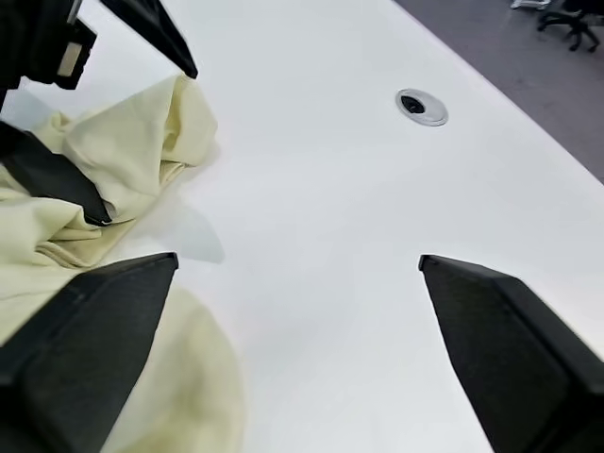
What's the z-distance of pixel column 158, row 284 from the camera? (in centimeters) Roughly 9.0 centimeters from the viewpoint.
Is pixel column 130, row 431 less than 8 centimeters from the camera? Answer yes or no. no
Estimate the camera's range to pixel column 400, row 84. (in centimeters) I'd say 31.3 centimeters.
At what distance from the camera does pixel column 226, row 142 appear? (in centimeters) It's 22.2 centimeters away.
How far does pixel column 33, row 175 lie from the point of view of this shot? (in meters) The camera is 0.151 meters from pixel column 33, row 175.
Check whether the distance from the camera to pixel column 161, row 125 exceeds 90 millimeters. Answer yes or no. yes
